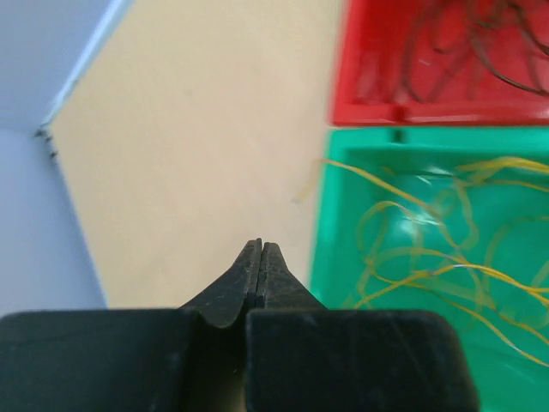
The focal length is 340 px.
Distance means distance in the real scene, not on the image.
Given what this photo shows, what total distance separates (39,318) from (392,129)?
14.9cm

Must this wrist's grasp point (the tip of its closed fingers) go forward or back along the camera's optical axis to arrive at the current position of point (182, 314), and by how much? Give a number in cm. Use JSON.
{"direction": "back", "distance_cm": 11.3}

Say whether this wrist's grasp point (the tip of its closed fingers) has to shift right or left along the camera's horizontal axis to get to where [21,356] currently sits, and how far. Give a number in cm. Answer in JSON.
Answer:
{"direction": "left", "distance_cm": 1.9}

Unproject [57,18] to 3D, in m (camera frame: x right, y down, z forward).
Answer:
(-0.261, -0.228, 0.393)

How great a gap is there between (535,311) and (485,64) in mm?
143

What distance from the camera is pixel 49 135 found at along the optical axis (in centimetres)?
48.5

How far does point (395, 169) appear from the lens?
20.2 centimetres

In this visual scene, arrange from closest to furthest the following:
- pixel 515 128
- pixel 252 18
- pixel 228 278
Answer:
pixel 228 278 → pixel 515 128 → pixel 252 18

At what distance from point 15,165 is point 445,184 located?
0.526 metres

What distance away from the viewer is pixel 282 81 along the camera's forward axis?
272 millimetres

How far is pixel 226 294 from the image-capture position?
0.087 meters

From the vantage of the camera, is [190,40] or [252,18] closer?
[252,18]

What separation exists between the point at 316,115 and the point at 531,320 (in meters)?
0.187

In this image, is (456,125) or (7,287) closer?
(456,125)

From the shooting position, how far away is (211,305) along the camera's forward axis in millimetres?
80

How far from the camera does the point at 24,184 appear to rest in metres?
0.446

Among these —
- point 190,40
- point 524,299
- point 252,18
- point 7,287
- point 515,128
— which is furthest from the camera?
point 7,287

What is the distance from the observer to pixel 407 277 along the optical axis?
8.39 inches

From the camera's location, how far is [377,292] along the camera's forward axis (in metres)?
0.218

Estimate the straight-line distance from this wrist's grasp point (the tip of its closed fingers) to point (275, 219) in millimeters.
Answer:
120

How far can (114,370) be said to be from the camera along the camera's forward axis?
0.031m

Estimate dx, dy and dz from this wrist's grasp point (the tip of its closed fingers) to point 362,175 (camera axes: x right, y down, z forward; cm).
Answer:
(5.1, -3.5, 3.0)

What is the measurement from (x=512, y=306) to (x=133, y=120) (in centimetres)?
37.4

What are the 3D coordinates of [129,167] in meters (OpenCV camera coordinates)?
(-0.162, -0.047, 0.367)

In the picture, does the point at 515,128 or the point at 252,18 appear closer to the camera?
the point at 515,128

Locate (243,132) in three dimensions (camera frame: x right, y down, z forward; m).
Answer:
(-0.029, -0.067, 0.290)

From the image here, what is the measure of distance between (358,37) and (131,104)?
292 mm
